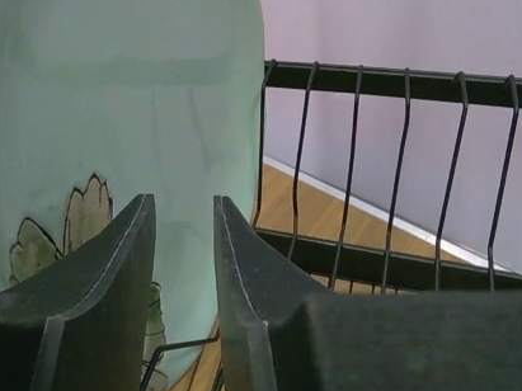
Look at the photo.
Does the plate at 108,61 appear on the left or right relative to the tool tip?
left
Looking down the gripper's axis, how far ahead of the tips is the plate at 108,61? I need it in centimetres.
3.6
